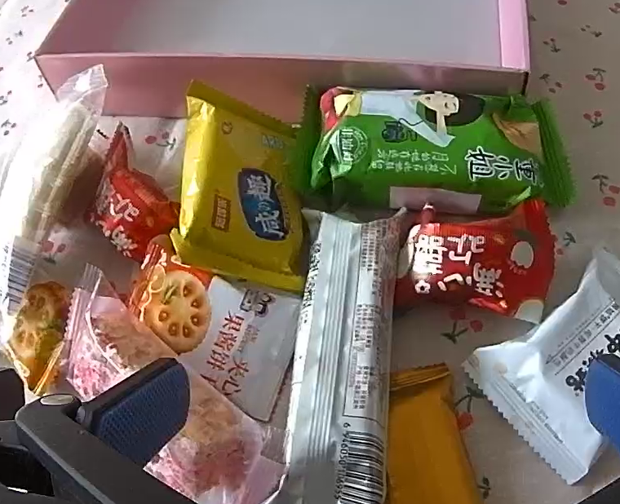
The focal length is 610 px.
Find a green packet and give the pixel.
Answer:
(437, 151)

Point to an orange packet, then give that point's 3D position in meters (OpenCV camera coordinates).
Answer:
(433, 448), at (0.042, 0.070, 0.205)

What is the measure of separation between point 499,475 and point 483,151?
0.13m

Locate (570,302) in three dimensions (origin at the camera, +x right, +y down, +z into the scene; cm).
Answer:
(10.0, 2.1, 22.0)

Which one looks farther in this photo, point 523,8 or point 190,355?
point 523,8

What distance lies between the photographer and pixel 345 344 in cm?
21.0

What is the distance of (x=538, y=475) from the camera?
202mm

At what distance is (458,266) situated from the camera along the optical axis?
8.66 inches

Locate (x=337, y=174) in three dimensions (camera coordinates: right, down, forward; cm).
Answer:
(1.1, -3.1, 24.6)

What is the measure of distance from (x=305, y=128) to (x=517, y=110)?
3.75 inches

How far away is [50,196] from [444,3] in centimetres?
25.4

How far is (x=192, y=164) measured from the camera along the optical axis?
0.25m

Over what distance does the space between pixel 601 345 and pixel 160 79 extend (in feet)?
0.78

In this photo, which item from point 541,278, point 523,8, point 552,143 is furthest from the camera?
point 523,8

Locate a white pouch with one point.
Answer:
(584, 363)

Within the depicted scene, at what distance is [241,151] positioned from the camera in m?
0.26

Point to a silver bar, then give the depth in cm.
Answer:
(347, 371), 20.4 cm

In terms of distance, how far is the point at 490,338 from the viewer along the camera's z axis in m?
0.24

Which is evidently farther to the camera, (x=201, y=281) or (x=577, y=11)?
(x=577, y=11)

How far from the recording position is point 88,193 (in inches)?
11.19

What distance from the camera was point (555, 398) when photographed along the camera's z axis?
0.20 meters

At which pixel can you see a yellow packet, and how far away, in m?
(241,192), 0.245 m
